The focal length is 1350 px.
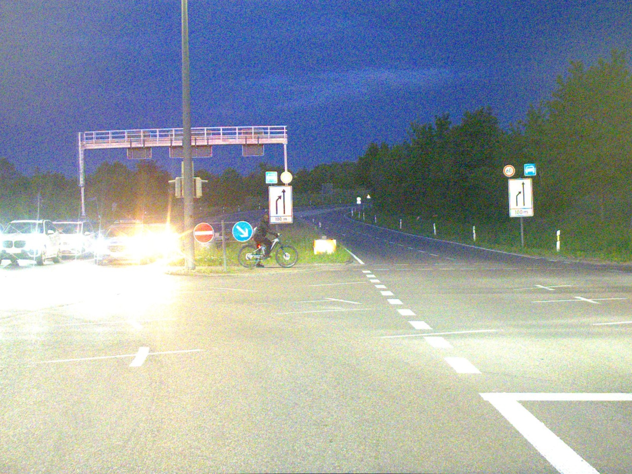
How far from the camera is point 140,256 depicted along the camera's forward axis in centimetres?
4864

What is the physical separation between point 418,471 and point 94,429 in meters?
2.95

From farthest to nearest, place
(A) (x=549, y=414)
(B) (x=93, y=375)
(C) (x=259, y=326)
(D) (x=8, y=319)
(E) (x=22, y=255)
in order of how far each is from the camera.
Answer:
(E) (x=22, y=255) → (D) (x=8, y=319) → (C) (x=259, y=326) → (B) (x=93, y=375) → (A) (x=549, y=414)

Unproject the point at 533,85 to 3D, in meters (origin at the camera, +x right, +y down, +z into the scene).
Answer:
(11.46, -7.92, 71.34)

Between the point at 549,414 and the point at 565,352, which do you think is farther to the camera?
the point at 565,352

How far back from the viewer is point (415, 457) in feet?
29.3

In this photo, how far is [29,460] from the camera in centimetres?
888

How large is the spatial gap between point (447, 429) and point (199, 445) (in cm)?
193

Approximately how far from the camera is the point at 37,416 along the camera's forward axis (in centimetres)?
1070

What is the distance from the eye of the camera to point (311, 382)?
1307 centimetres

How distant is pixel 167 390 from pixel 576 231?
59.7 metres

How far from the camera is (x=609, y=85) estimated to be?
67.7 m

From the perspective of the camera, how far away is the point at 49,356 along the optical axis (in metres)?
15.9

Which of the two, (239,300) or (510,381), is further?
(239,300)

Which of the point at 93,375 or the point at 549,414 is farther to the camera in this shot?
the point at 93,375

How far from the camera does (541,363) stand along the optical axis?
14869mm

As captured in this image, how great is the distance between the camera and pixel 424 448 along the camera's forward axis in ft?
30.3

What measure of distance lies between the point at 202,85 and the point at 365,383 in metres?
29.8

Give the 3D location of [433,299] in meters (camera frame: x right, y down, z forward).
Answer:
(2.37, 1.25, 27.21)

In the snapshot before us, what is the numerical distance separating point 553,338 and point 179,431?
30.2 ft

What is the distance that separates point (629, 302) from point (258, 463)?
724 inches

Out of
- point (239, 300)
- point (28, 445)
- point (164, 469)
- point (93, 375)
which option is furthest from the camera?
point (239, 300)

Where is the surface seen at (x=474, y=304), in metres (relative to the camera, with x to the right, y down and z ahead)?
(2.99, 1.26, 25.53)
